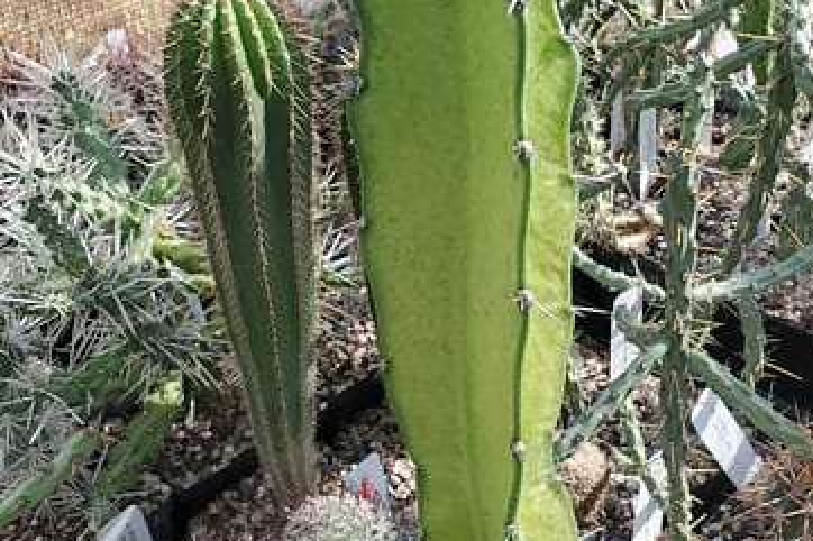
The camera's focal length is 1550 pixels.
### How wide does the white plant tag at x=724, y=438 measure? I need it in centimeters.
1.8 cm

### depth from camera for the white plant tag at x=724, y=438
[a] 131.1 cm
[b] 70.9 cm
b

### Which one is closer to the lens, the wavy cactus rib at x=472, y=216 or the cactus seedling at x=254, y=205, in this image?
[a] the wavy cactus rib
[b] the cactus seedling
a

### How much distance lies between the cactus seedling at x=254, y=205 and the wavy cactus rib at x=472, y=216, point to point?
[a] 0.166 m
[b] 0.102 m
a

